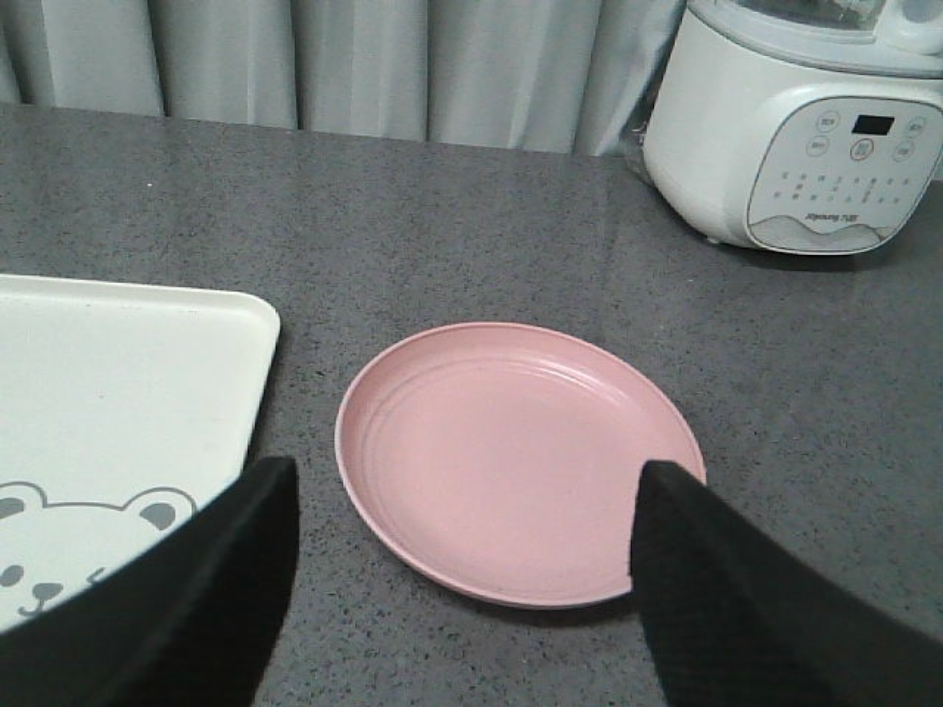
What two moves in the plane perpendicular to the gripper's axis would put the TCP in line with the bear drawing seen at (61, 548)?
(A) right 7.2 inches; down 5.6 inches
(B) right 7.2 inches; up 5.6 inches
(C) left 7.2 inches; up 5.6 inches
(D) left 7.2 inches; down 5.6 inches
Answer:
(D) left 7.2 inches; down 5.6 inches
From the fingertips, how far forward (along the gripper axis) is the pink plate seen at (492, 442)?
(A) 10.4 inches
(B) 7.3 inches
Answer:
(A) 10.4 inches
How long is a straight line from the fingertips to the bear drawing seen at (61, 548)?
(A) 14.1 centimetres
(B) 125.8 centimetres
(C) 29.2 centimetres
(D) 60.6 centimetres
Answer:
(C) 29.2 centimetres
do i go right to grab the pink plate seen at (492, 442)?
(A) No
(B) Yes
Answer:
(B) Yes
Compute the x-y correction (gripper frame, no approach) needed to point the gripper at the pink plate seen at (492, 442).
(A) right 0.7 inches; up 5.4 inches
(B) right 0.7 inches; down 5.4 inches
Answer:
(B) right 0.7 inches; down 5.4 inches
